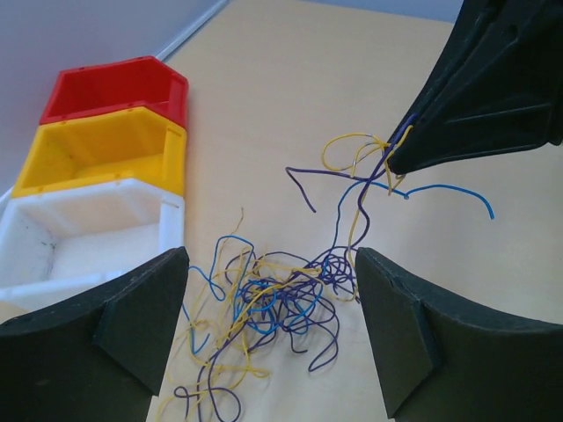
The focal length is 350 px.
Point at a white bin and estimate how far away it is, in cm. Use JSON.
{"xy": [69, 241], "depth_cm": 43.2}
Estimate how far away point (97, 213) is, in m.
0.405
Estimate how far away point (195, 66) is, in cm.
62.4
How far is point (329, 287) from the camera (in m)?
0.372
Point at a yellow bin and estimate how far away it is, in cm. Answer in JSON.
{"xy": [132, 142], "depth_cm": 47.9}
